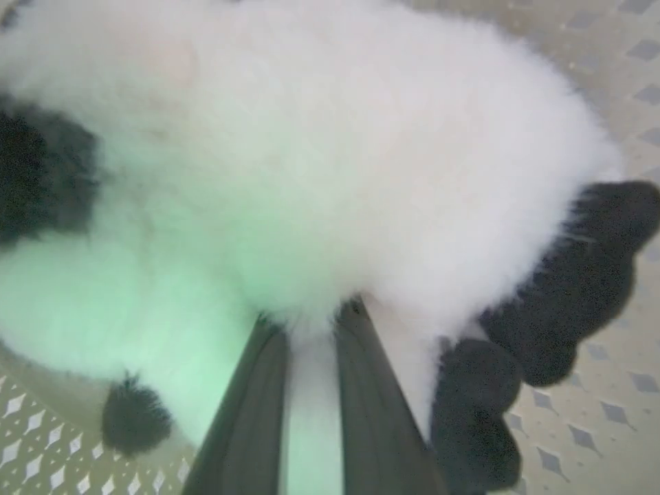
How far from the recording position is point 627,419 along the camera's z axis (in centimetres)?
10.7

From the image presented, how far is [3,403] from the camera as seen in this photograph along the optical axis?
13.0 cm

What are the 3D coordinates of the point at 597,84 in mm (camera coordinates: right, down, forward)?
(87, -53, 110)

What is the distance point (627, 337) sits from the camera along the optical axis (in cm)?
11.1

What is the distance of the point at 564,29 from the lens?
0.364 ft

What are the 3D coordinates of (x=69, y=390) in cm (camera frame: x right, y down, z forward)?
(-12.8, 7.0, 15.5)

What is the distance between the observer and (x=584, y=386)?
117 millimetres

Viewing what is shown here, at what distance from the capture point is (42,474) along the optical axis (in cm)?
12.6

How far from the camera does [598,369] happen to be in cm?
11.5

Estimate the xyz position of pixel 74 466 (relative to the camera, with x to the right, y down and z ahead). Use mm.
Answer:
(-109, 94, 135)

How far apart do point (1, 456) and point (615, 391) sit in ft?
0.735

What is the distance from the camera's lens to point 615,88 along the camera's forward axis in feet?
0.347

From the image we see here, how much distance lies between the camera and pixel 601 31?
0.102 m
